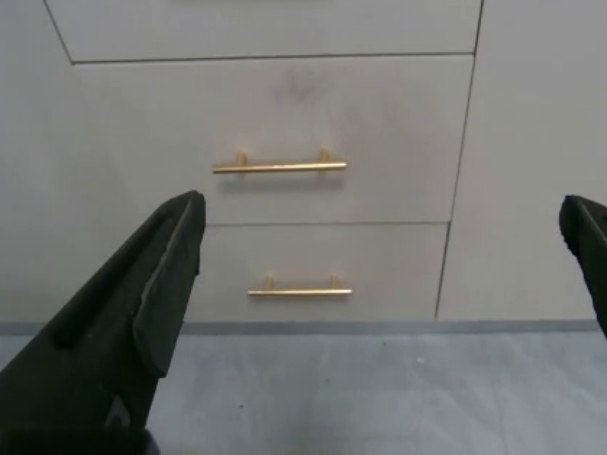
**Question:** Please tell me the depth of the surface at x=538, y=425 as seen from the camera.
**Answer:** 67.1 centimeters

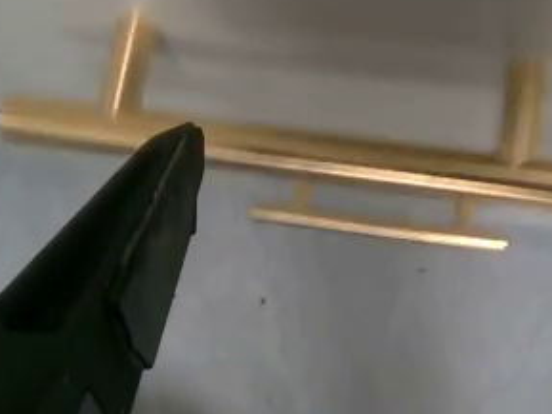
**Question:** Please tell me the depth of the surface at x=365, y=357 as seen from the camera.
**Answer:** 54.9 centimeters

